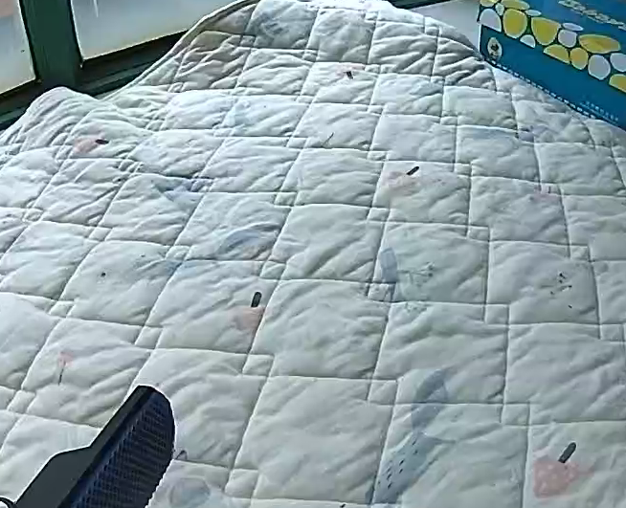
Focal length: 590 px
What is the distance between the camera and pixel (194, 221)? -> about 45.2 cm
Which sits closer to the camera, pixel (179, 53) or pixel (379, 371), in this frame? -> pixel (379, 371)
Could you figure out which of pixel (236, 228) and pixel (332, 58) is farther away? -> pixel (332, 58)
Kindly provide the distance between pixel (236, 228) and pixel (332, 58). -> about 28.2 cm
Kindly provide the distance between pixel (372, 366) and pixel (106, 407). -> about 16.4 cm
